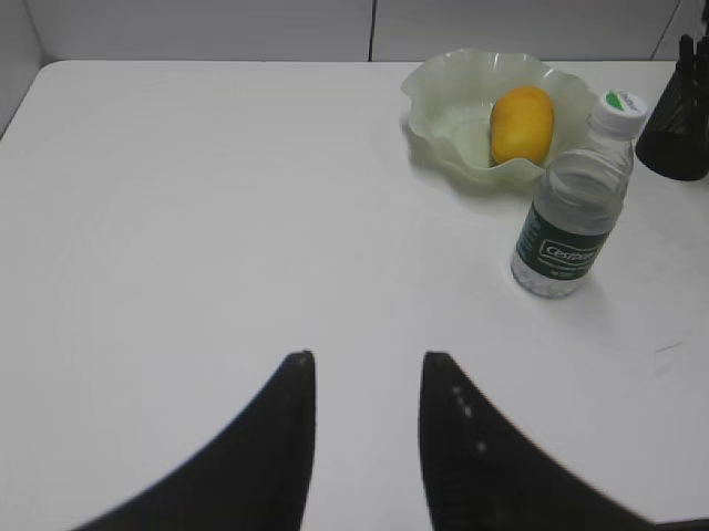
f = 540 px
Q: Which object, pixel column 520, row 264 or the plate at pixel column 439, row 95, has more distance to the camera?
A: the plate at pixel column 439, row 95
